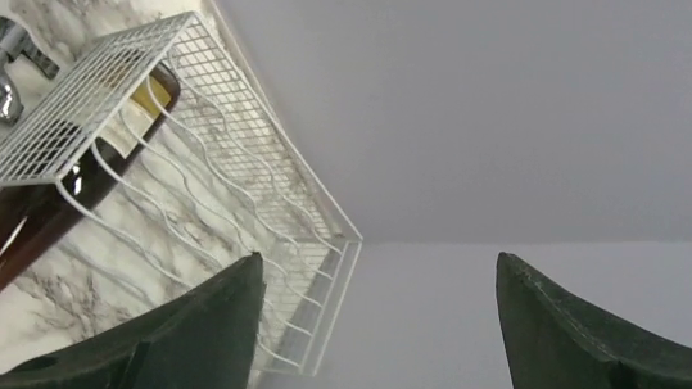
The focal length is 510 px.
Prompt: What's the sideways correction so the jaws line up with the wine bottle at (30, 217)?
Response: Left by 11.7in

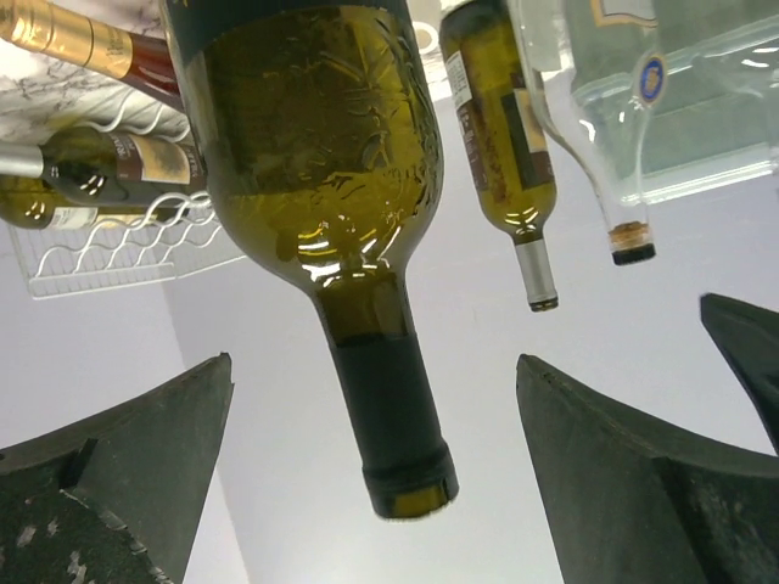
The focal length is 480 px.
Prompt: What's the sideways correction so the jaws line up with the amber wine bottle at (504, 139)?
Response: Right by 4.3in

